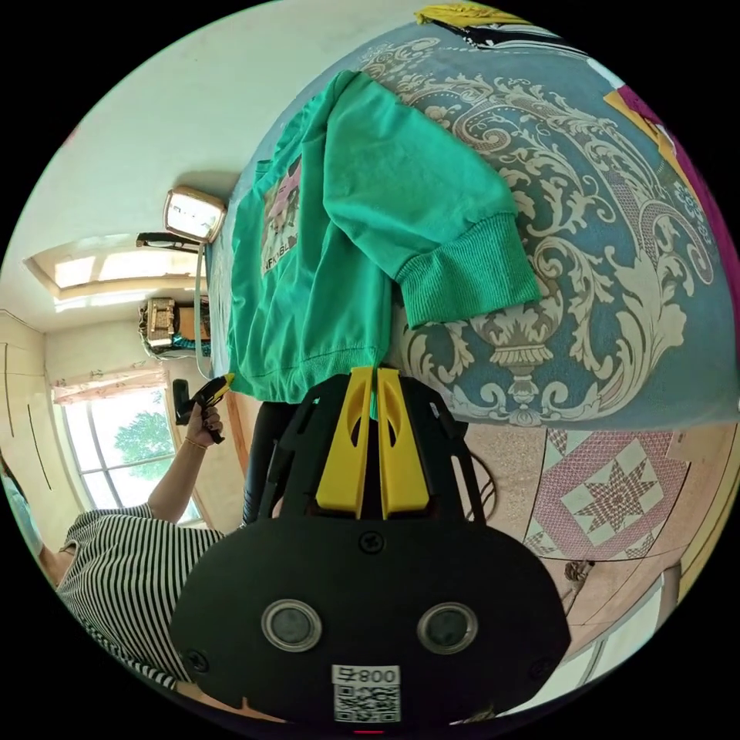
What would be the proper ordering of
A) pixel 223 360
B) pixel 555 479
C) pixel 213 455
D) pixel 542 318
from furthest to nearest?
pixel 213 455, pixel 223 360, pixel 555 479, pixel 542 318

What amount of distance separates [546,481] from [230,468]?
4.89 meters

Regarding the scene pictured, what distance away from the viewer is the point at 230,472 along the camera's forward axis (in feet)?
11.81

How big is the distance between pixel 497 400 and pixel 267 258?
25.41 inches

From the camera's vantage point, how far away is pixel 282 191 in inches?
17.67

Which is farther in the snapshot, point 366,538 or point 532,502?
point 532,502

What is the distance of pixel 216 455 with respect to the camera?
3.41m

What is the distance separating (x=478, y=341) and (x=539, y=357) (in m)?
0.06

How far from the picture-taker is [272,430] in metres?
0.53

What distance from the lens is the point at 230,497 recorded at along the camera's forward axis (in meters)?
3.49

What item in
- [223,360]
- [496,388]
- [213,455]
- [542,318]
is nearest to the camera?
[542,318]

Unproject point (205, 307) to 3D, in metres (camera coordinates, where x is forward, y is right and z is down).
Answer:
(2.559, -2.498, -1.025)

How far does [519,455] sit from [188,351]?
406.0cm

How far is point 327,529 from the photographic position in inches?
1.86

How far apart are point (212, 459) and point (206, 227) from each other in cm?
399.2

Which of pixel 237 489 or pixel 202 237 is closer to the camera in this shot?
pixel 202 237

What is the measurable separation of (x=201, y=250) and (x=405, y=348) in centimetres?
194.1

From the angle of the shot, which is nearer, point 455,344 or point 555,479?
point 455,344

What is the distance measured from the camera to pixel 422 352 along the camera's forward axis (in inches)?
8.92

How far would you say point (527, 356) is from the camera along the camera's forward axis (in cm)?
16.3

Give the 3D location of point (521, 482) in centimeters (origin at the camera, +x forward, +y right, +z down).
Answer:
(75.8, 65.1, 46.8)

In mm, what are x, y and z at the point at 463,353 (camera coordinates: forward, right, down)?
(202, 88, -22)

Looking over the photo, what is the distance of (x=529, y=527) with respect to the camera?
2.371 ft
